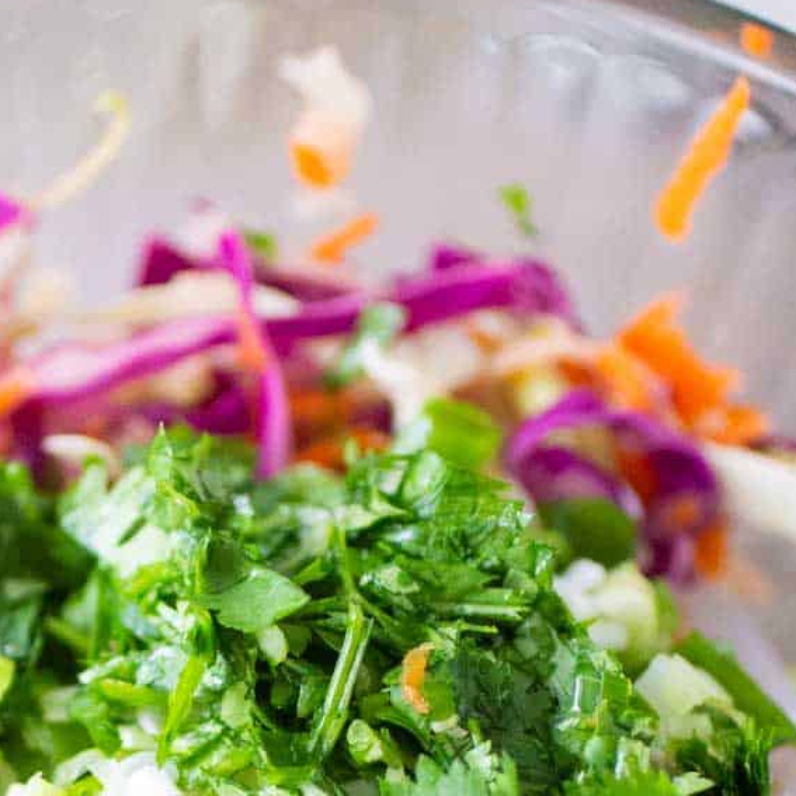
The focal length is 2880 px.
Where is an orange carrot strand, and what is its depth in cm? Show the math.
Location: (701, 163)
Edge pixels: (660, 233), (746, 79)
Size in the image = sqrt((746 - 660)^2 + (233 - 79)^2) = 176 px
Actual size: about 2.8 cm
Distance from the camera = focal length * actual size / size in the image = 2880 * 2.8 / 176 = 45.8 cm
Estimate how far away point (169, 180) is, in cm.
51.6
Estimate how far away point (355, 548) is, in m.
0.392
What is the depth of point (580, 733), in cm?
36.7
